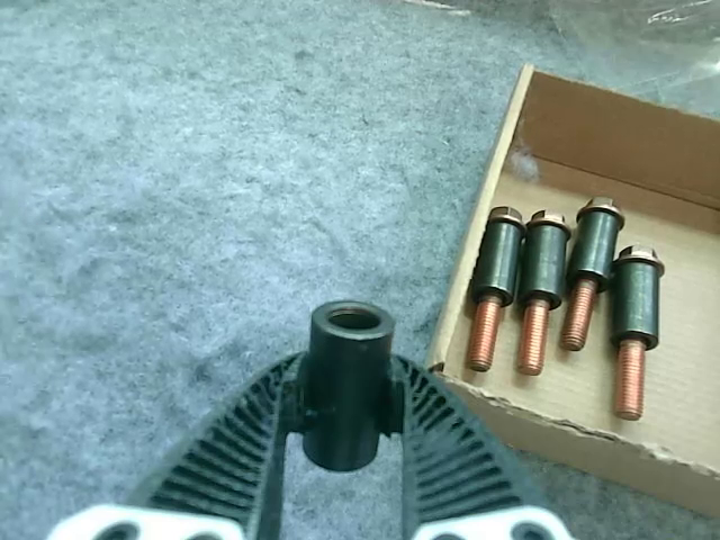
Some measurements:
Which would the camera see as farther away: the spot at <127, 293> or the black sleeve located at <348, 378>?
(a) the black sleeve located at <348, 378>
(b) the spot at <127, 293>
b
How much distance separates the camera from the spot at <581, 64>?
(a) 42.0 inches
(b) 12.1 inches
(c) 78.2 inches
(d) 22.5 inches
b
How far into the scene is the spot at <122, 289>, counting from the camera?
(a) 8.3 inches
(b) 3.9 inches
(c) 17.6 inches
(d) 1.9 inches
a
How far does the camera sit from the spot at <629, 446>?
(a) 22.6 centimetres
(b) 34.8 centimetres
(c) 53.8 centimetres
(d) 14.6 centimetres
d
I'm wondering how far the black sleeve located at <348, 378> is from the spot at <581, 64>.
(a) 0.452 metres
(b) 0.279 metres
b
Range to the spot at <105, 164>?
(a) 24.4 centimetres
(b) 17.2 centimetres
a
